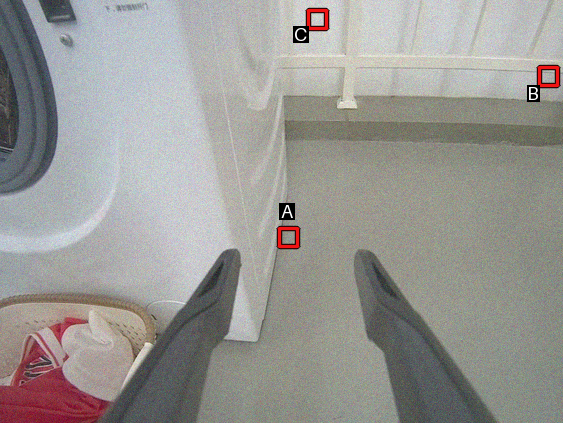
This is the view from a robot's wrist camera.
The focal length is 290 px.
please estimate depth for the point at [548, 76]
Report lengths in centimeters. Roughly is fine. 105cm
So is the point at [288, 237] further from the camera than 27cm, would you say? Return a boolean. true
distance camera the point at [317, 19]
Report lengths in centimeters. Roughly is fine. 103cm
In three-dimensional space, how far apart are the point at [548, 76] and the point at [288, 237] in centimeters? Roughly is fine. 119cm
